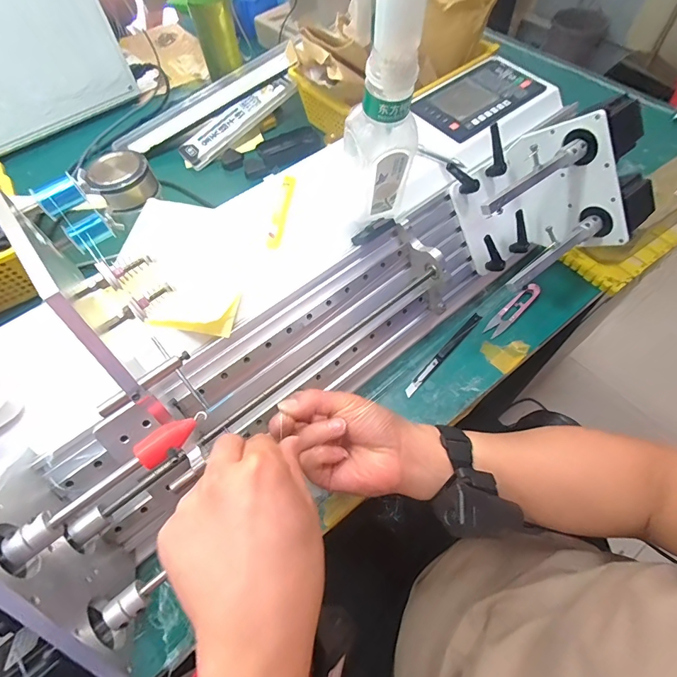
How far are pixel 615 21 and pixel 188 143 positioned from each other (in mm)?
2091

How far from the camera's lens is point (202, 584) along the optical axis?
21.5 centimetres

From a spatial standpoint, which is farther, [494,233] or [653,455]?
[494,233]

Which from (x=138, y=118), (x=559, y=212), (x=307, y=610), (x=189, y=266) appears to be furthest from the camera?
(x=138, y=118)

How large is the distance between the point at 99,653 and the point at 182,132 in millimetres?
780

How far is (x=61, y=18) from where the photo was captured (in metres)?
0.632

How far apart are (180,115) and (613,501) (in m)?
0.856

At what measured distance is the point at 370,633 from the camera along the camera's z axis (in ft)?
1.546

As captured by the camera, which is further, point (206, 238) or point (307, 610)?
point (206, 238)

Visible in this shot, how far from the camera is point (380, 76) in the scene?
11.76 inches

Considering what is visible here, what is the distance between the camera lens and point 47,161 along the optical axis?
2.404ft

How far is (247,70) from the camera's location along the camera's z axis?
0.708 m

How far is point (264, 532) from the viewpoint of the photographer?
0.714 ft

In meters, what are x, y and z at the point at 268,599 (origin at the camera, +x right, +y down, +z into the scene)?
(-0.037, 0.136, 0.206)

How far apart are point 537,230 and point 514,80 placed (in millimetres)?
208

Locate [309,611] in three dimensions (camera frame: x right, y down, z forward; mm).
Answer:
(-16, 151, 218)

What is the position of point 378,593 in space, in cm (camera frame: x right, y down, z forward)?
(5.1, 32.5, 50.3)

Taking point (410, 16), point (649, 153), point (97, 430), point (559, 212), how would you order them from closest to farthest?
point (410, 16) → point (97, 430) → point (559, 212) → point (649, 153)

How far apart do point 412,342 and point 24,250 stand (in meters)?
0.377

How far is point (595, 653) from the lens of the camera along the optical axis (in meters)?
0.231

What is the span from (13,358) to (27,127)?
0.585 metres

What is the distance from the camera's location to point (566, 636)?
259mm
